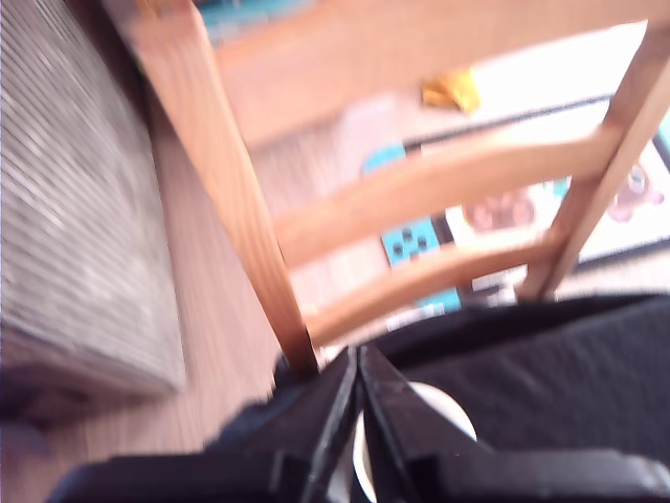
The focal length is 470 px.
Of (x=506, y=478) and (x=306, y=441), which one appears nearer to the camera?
(x=506, y=478)

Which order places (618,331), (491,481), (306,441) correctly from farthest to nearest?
(618,331), (306,441), (491,481)

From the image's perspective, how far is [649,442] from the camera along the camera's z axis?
37.1cm

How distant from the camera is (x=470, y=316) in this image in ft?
1.374

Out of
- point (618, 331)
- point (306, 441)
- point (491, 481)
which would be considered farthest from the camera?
point (618, 331)

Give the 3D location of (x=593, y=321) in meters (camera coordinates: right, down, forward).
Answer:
(0.218, 0.061, 0.409)

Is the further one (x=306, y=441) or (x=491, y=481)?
(x=306, y=441)

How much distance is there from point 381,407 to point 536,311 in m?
0.366

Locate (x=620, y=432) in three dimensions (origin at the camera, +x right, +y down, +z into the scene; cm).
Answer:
(22.1, 14.4, 37.4)

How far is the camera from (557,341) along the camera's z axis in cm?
40.2

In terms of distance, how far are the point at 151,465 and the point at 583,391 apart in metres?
0.406

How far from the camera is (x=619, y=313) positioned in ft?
1.349

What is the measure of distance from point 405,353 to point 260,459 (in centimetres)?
36.2

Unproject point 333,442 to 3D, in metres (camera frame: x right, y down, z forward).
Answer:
(-0.001, 0.037, 0.091)

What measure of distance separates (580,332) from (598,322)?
0.019 metres

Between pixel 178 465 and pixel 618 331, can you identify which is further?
pixel 618 331

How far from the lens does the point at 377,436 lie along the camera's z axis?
9.8 centimetres

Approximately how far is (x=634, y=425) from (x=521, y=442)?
0.092 m

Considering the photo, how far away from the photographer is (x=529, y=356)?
1.303 feet

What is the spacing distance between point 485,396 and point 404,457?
1.110ft

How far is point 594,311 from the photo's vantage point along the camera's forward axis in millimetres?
418

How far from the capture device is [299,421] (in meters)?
0.090

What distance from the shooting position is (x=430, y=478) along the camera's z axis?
6.0 centimetres
